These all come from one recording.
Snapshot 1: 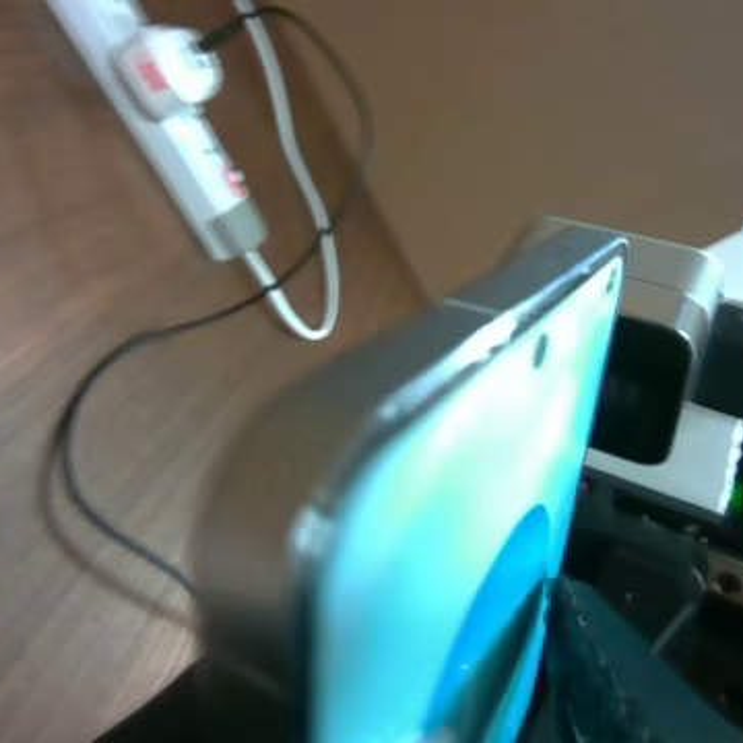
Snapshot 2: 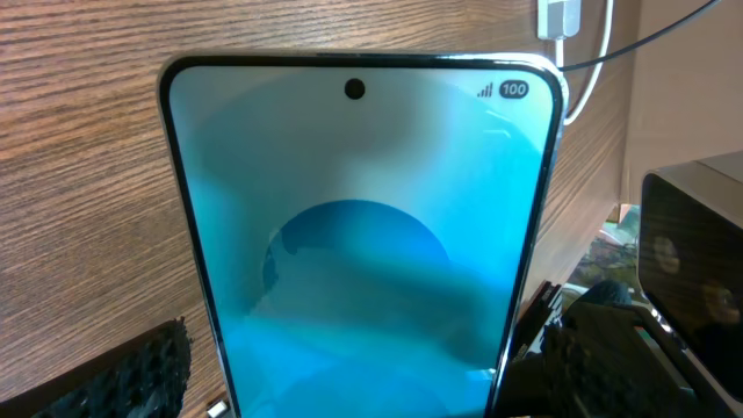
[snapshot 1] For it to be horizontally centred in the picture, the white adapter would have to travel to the right.
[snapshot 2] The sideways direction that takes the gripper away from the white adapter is left.
